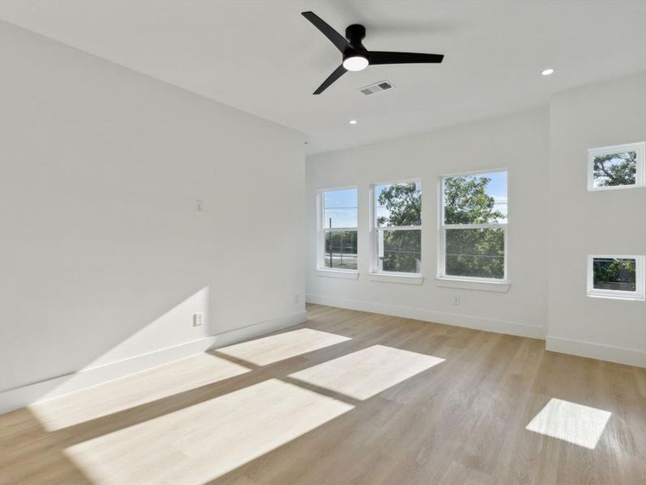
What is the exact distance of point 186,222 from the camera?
11.5ft

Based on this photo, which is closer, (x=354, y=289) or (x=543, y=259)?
(x=543, y=259)

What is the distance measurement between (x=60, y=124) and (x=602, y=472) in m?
4.36

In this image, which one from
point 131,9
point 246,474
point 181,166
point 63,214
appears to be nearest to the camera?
point 246,474

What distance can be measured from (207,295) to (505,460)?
3.06m

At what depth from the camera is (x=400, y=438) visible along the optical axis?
6.78ft

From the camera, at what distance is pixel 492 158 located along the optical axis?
14.3ft

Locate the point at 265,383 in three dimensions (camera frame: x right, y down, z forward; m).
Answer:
(-0.51, 1.24, 2.85)

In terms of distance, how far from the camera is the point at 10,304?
2.42 m

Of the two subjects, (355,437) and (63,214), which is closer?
(355,437)

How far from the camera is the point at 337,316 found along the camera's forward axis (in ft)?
17.3

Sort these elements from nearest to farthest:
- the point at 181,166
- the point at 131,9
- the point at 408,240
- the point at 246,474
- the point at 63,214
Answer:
the point at 246,474, the point at 131,9, the point at 63,214, the point at 181,166, the point at 408,240

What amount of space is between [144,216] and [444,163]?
13.0ft

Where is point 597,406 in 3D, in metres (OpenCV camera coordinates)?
(2.07, 1.24, 2.42)

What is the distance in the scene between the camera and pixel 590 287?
3466 millimetres

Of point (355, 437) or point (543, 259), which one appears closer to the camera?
point (355, 437)

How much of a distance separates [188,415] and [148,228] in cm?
178

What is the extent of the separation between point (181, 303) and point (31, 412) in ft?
4.48

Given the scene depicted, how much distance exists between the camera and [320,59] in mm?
2850

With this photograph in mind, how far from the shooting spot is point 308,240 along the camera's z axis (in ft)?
21.5

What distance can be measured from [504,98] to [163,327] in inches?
176

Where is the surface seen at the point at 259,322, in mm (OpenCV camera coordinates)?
(-836, 1062, 4301)

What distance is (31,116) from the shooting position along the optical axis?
2521 millimetres
